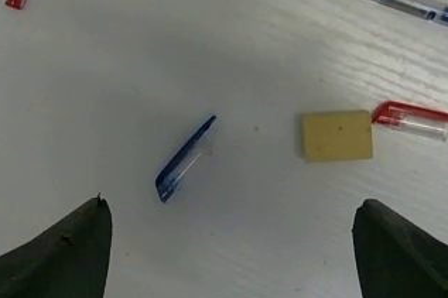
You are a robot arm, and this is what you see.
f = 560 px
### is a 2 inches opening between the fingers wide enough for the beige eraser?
Yes.

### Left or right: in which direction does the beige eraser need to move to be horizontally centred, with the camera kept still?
Left.

